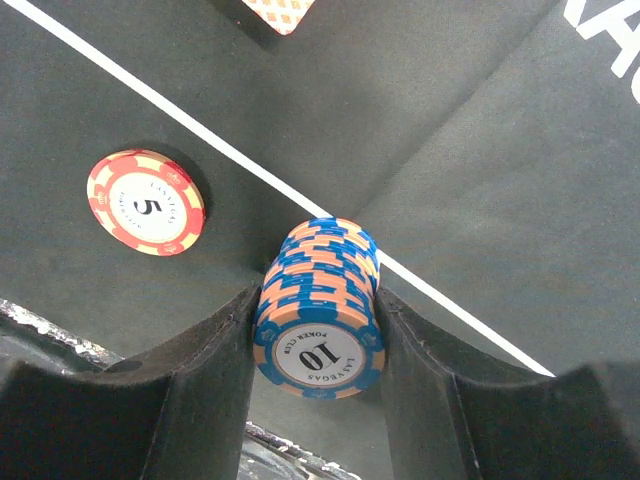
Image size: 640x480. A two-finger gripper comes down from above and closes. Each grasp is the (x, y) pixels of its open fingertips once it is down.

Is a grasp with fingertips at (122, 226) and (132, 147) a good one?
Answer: No

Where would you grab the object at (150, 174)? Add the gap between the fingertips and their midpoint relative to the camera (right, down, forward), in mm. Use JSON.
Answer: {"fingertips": [[79, 134], [217, 254]], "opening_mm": 65, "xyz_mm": [-63, -17, 147]}

